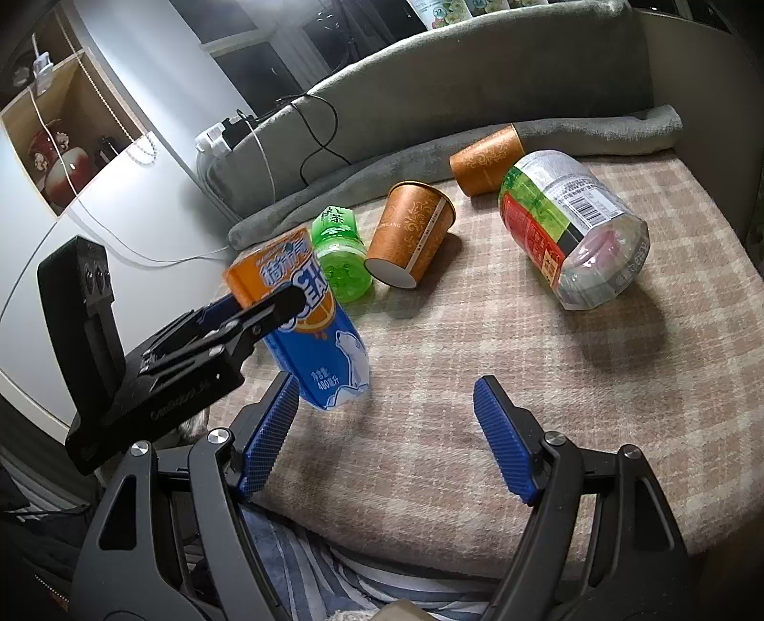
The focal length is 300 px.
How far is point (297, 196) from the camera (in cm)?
48.3
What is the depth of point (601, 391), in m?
0.13
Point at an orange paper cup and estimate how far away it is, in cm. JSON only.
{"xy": [418, 216], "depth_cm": 24.4}
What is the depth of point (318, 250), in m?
0.27
